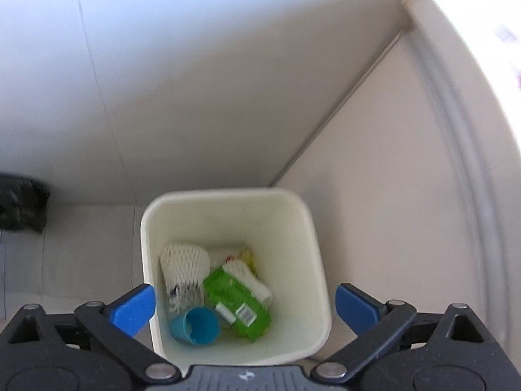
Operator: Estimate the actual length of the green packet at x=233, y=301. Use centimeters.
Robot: 14.0 cm.
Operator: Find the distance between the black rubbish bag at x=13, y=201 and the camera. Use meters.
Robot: 0.533 m.
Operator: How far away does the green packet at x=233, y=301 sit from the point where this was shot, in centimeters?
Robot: 46.7 cm.
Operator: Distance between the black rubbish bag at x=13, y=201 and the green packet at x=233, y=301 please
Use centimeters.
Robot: 58.0 cm.
